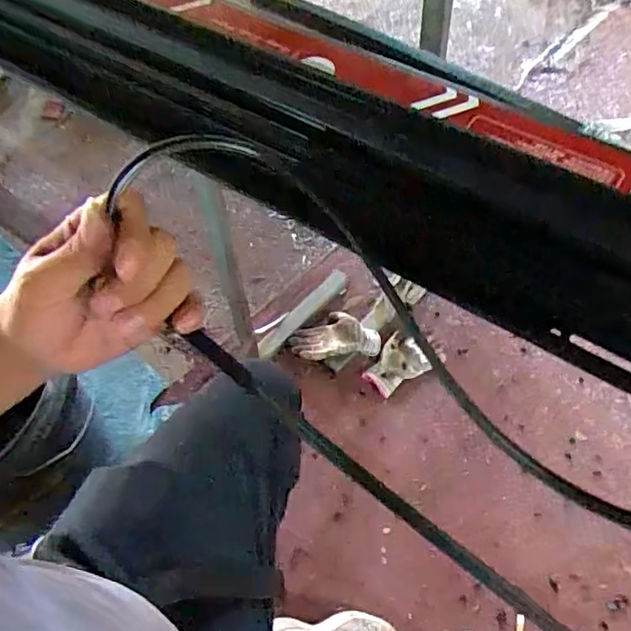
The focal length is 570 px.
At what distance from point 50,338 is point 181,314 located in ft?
0.295

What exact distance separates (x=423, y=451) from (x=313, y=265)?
0.581 metres

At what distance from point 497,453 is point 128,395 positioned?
0.810m

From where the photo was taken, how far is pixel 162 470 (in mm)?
600

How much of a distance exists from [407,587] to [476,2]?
7.130ft

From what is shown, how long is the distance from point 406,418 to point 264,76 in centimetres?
101.5

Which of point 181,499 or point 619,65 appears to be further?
point 619,65

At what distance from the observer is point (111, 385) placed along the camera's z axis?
127.7 cm

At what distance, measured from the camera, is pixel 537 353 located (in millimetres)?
1297

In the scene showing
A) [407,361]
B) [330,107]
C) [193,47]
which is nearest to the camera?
[330,107]

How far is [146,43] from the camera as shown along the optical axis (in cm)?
35.3

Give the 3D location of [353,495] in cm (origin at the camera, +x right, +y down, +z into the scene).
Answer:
(7.4, 35.4, 112.2)

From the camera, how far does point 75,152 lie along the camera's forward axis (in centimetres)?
172.0

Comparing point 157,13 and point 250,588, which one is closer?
point 157,13

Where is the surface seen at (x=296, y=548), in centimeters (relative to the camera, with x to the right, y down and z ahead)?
(-3.7, 45.0, 110.4)

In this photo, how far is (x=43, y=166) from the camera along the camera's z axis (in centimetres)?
175.9

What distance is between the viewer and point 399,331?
53.55 inches

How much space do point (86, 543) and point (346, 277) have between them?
1.050 meters

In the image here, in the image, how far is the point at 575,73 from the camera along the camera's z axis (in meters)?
2.064

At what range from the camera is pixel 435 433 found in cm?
122.1

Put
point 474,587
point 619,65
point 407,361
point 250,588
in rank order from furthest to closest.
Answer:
point 619,65 → point 407,361 → point 474,587 → point 250,588

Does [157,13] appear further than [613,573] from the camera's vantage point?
No

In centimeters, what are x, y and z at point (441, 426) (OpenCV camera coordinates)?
(27.0, 23.7, 122.9)
